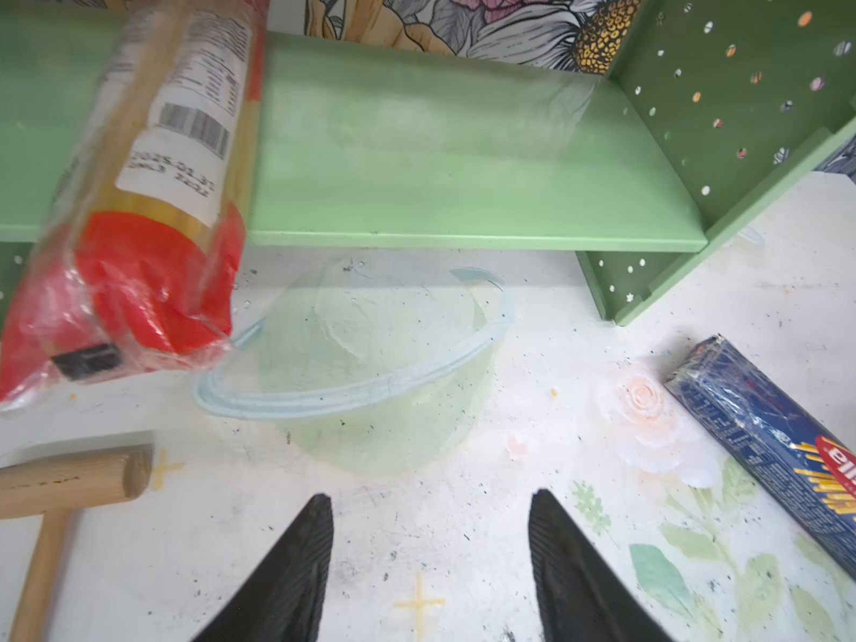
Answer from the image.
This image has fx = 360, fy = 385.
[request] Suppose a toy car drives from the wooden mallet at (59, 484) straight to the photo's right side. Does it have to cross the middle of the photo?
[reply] yes
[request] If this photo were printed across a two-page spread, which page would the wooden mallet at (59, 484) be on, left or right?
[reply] left
